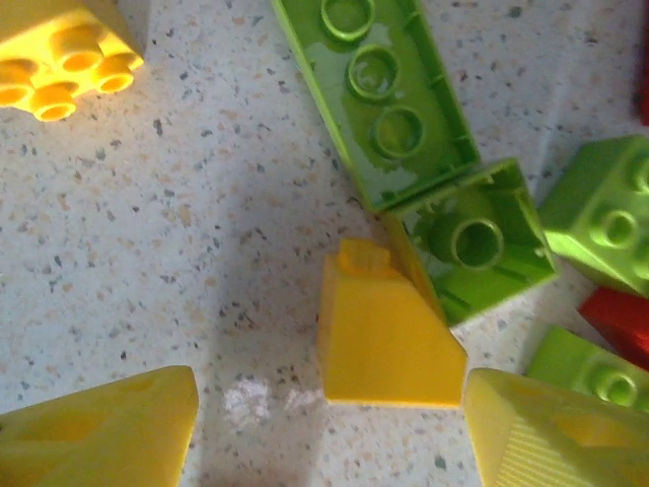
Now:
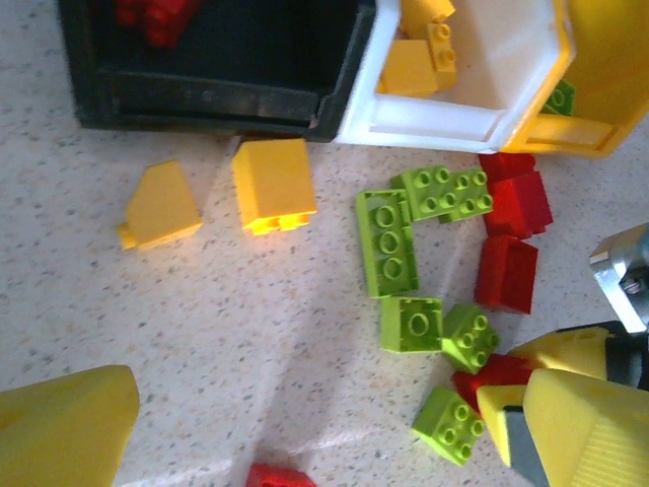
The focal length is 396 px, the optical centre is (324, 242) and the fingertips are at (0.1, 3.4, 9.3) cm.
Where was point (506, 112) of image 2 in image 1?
out of view
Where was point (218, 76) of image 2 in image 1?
out of view
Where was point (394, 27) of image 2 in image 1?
out of view
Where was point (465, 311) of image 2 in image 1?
[608, 159]
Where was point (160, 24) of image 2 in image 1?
out of view
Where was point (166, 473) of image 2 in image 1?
out of view
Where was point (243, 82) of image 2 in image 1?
out of view
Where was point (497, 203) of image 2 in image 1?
out of view
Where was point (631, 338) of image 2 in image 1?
out of view
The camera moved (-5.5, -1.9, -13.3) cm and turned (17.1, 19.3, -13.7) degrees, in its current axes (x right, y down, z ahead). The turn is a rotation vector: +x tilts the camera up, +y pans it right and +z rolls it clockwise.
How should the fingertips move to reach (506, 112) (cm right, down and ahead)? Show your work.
Same point in image 1: out of view, so can't triangulate
Depth ≈ 24.2 cm
Right of the camera ≈ 11.2 cm
Down from the camera ≈ -8.1 cm
Offset = (right, down, depth) - fingertips = (11.2, -8.1, 24.2) - (0.1, 3.4, 9.3) = (11.1, -11.5, 14.9) cm
If I closed now, would that point be between the fingertips? no
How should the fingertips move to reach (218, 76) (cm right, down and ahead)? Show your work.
Same point in image 1: out of view, so can't triangulate
Depth ≈ 17.4 cm
Right of the camera = (x - centre x) × depth / focal length = (218 - 324) × 17.4 / 396 = -4.7 cm
Down from the camera = (y - centre y) × depth / focal length = (76 - 242) × 17.4 / 396 = -7.3 cm
Offset = (right, down, depth) - fingertips = (-4.7, -7.3, 17.4) - (0.1, 3.4, 9.3) = (-4.8, -10.7, 8.1) cm
If I closed now, would that point be between the fingertips? no
